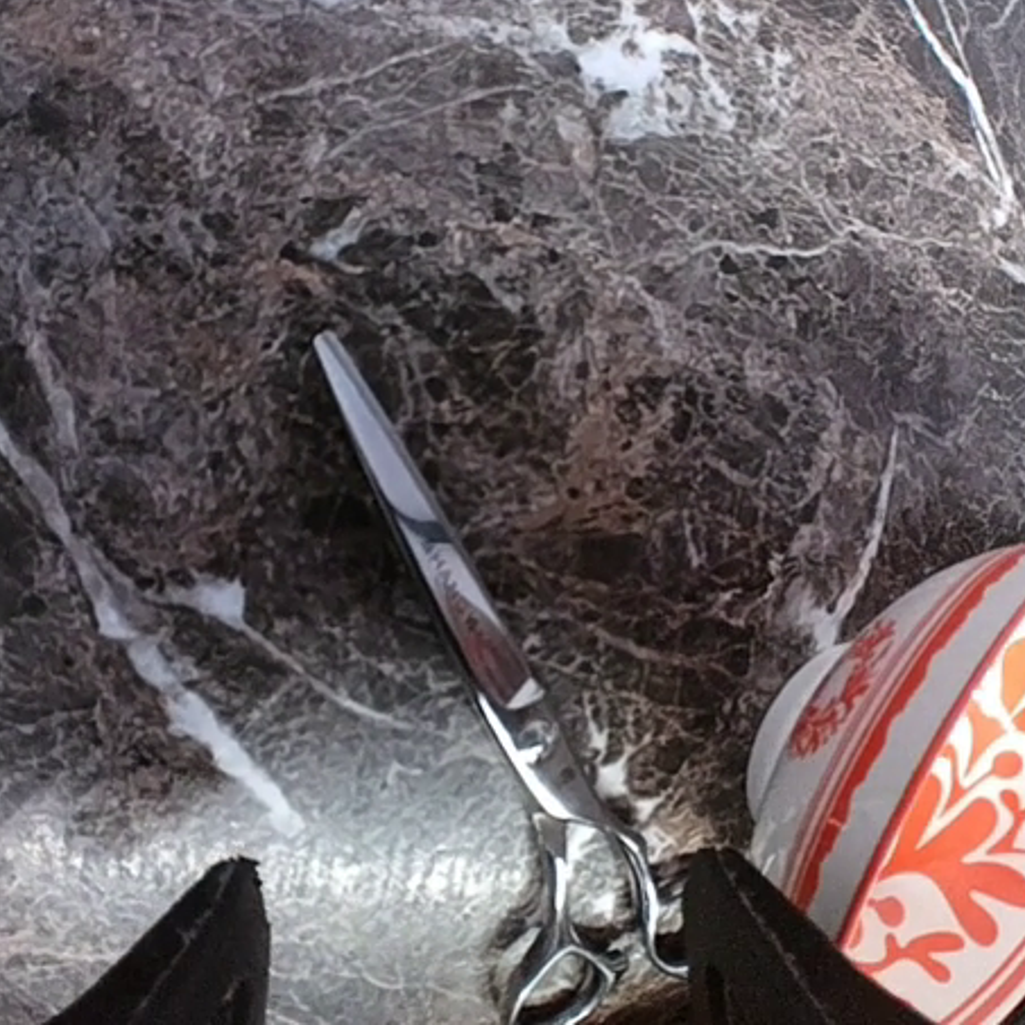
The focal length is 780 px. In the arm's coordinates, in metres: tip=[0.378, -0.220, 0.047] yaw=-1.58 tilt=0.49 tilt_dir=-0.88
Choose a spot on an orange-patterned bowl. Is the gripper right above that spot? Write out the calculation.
Orange-patterned bowl: at (944, 799)
Where the gripper would land: (405, 792)
Error right in the image ~ 0.125 m
Error up in the image ~ -0.030 m
Image right, in the arm's axes = (cos(yaw), sin(yaw)) = (cos(-1.58), sin(-1.58)) = (-0.009, -1.000)
Image up, in the arm's axes = (-sin(yaw), cos(yaw)) = (1.000, -0.009)
Move = error right * image right + error up * image up = 0.125 * (-0.009, -1.000) + (-0.030) * (1.000, -0.009) = (-0.031, -0.125) m
Target = tip + move = (0.378, -0.220) + (-0.031, -0.125) = (0.347, -0.345) m
Distance to move = sqrt((-0.031)**2 + (-0.125)**2) = 0.129 m
Lined up (within 0.02 m)? 0.129 >= 0.02, so no
